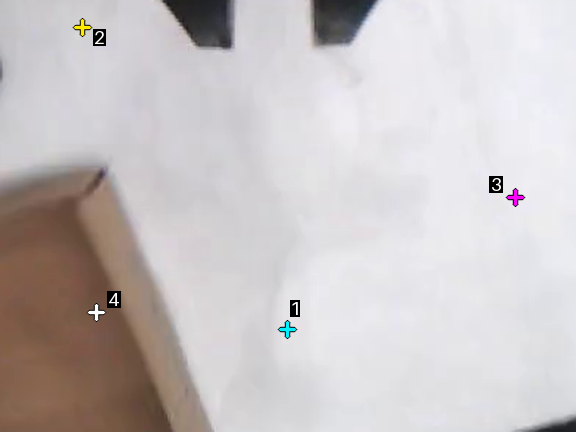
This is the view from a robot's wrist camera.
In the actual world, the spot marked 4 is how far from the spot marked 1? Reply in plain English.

About 92 mm apart.

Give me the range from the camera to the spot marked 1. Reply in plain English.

Estimated at 359 mm.

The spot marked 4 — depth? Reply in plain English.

Its depth is about 347 mm.

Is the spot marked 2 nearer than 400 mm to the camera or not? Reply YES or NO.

YES.

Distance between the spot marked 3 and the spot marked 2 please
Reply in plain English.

I get 210 mm.

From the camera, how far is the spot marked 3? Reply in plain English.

The depth is 344 mm.

